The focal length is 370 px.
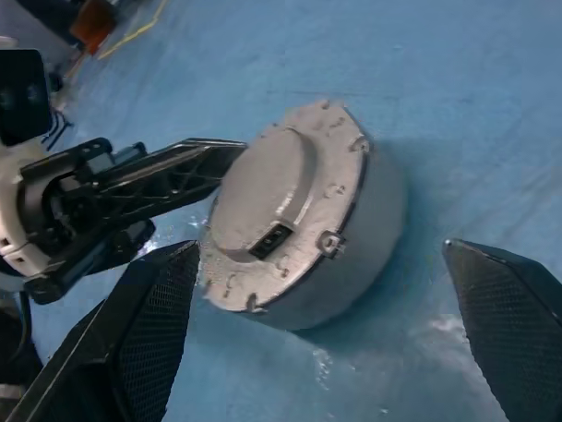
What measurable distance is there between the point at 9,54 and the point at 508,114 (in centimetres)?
22.0

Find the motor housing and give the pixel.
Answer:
[364, 239]

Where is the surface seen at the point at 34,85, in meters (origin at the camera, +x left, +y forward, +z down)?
(0.117, 0.172, -0.060)

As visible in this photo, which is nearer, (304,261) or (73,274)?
(304,261)

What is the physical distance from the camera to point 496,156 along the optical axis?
0.152m

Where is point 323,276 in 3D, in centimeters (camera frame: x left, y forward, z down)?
(-1.5, 12.9, 2.3)

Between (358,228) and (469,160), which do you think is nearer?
(358,228)

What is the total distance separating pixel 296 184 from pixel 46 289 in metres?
0.116

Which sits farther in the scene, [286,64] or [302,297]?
[286,64]

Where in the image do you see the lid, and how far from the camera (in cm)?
[277, 211], 13.3 cm

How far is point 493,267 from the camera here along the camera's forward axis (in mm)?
79

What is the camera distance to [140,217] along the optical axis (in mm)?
177

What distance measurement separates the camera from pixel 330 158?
14.1cm

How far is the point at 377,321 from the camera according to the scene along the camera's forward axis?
0.154m

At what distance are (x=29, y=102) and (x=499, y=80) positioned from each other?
21.9cm

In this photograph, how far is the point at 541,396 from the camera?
0.066 meters

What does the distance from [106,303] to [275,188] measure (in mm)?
82

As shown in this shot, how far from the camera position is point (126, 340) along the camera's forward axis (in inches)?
2.41

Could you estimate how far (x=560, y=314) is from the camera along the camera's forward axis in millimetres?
62
